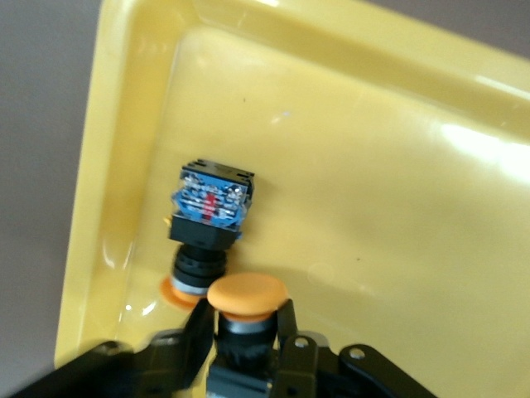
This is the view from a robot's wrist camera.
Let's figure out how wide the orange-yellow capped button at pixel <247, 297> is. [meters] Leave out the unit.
0.036
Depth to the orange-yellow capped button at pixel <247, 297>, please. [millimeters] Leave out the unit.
144
